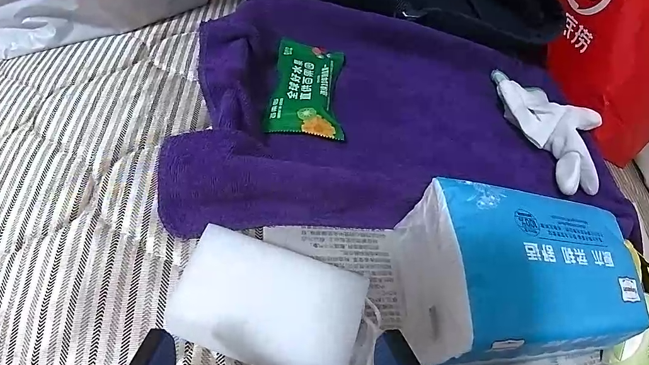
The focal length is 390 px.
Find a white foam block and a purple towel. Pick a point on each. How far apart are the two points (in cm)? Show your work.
White foam block: pixel (275, 309), depth ≈ 15.8 cm
Purple towel: pixel (415, 99), depth ≈ 29.3 cm
Offset in the image plane ≈ 18.6 cm
Depth offset = 29.3 − 15.8 = 13.5 cm
Distance = √(offset in the image plane² + depth offset²) = √(18.6² + 13.5²) = 23.0 cm
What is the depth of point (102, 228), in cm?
20.5
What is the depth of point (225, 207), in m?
0.202
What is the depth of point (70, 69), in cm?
27.7
